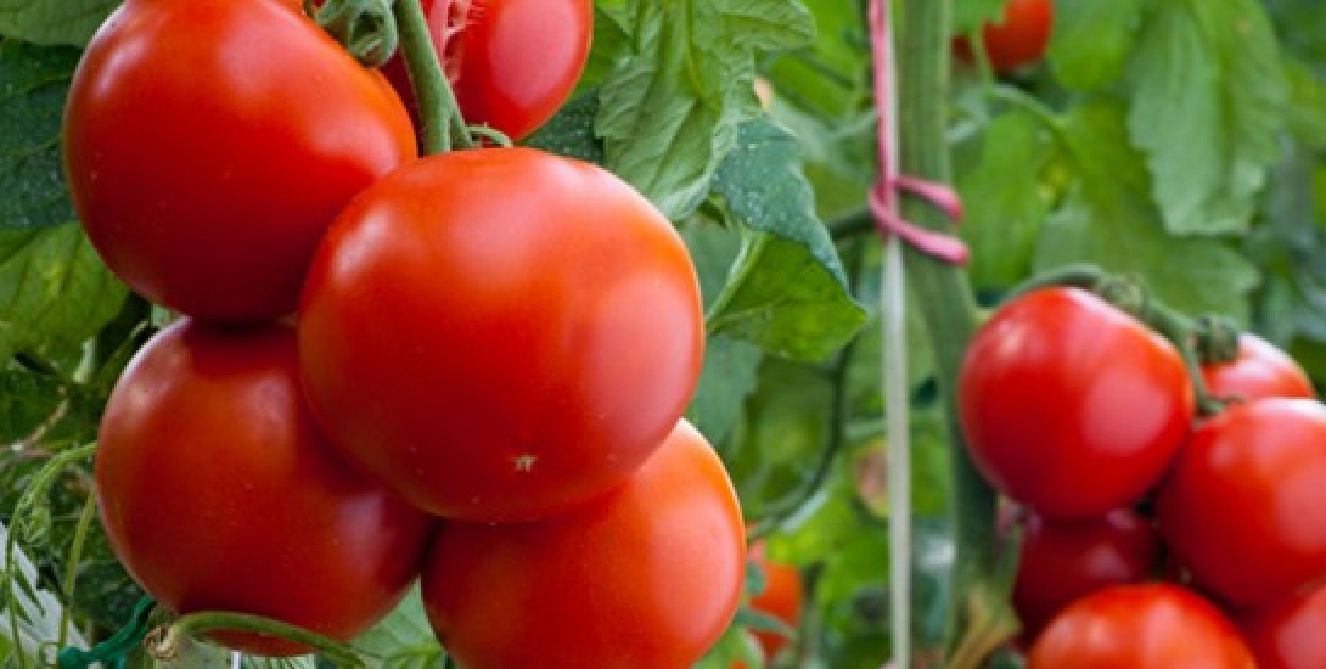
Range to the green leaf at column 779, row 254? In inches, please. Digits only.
27.8
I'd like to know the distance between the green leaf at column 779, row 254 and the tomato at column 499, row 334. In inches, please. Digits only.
7.0
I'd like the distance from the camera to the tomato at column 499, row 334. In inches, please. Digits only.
21.1
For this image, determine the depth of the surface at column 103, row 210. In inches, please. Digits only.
22.2
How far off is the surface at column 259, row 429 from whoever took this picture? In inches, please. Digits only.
22.1
